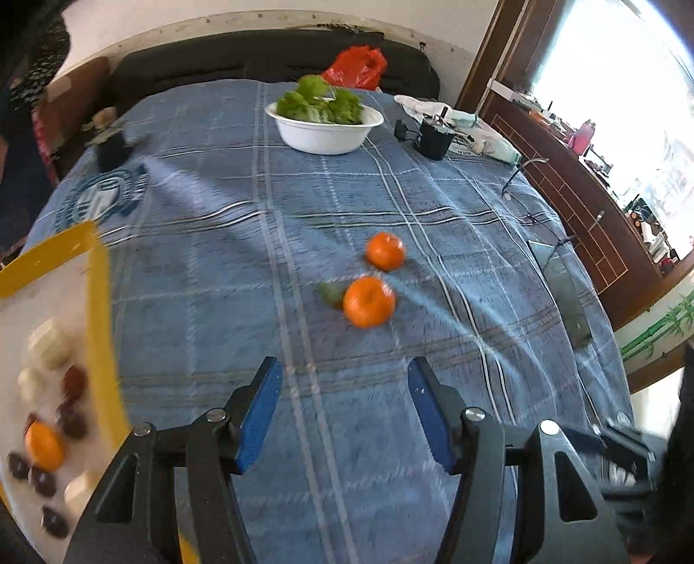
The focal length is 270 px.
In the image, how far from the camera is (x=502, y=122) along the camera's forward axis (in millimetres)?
944

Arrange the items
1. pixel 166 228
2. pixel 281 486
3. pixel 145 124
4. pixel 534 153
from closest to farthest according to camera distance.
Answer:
pixel 281 486 < pixel 166 228 < pixel 145 124 < pixel 534 153

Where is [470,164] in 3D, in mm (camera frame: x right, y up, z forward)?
(221, 226, 399)

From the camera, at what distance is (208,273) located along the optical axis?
0.656ft

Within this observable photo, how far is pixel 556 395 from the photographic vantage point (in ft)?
0.648

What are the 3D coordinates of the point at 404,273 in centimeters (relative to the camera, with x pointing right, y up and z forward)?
(5.4, 1.7, 24.0)

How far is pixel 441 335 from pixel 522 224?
10.62 inches

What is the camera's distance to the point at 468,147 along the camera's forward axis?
440 millimetres

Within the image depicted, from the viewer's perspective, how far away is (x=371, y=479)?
0.145 m

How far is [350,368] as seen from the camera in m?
0.186

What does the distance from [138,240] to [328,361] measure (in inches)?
8.47

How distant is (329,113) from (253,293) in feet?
0.852

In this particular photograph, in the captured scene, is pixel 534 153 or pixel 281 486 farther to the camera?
pixel 534 153

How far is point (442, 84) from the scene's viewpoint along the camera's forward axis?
121.2cm

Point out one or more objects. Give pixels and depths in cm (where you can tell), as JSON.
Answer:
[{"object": "red bag", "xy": [355, 66], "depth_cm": 74.7}, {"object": "yellow-rimmed tray", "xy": [98, 311]}, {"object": "small green leaf", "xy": [331, 293], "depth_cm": 21.0}, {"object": "black cup", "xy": [434, 138], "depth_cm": 35.2}]

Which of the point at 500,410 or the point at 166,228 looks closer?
the point at 500,410

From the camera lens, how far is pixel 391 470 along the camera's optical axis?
150 mm

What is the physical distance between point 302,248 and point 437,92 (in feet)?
5.244
